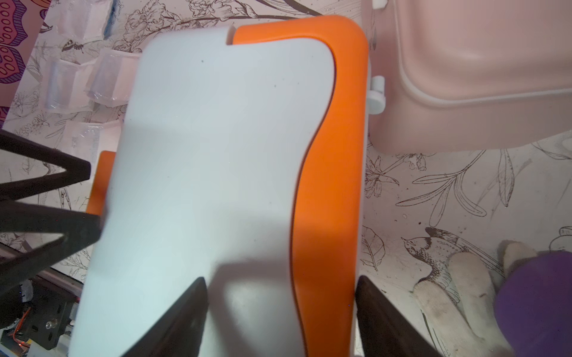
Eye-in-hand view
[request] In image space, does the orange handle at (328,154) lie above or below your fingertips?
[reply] The orange handle at (328,154) appears above the fingertips in the picture.
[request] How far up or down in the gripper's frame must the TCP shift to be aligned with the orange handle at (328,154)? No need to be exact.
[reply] You'd move 5 centimetres up.
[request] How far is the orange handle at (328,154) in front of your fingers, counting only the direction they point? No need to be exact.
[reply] 3 centimetres ahead.
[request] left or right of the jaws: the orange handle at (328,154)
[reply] Looks like right.
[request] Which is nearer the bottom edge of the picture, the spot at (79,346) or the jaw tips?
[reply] The spot at (79,346) is nearer the bottom of the picture than the jaw tips.
